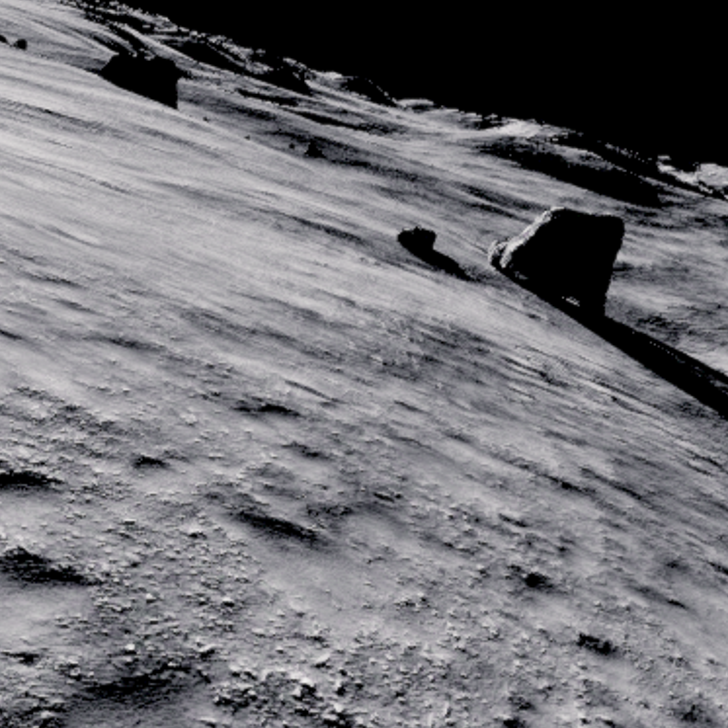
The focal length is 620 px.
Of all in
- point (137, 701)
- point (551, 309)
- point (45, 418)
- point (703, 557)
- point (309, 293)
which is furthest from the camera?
point (551, 309)

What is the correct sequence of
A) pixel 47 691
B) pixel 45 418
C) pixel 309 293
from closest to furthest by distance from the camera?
pixel 47 691, pixel 45 418, pixel 309 293

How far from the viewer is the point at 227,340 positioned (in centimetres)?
1083

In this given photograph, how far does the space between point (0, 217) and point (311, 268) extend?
11032mm

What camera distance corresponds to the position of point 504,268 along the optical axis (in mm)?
44221

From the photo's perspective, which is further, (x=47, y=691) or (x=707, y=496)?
(x=707, y=496)

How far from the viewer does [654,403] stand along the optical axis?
998 inches

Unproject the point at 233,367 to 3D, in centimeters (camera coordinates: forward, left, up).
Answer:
(963, 203, -10)

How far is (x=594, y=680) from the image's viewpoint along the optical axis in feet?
20.4

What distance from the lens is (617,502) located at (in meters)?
11.8

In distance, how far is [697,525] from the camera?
12.7 m

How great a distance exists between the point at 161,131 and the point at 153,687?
5333 cm

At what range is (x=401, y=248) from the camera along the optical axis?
125 ft

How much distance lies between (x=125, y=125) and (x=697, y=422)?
42490mm

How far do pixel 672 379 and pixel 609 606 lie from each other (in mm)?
29536

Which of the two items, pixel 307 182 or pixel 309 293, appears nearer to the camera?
pixel 309 293

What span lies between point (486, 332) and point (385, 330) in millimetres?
7518

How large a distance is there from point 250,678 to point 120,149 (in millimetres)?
37200

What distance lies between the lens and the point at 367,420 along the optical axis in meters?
10.0

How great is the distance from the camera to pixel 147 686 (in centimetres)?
368

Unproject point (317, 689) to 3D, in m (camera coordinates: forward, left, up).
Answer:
(4.33, 0.35, -2.42)

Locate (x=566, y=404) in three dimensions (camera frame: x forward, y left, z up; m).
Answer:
(17.89, -5.70, -1.25)

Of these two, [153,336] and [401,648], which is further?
[153,336]
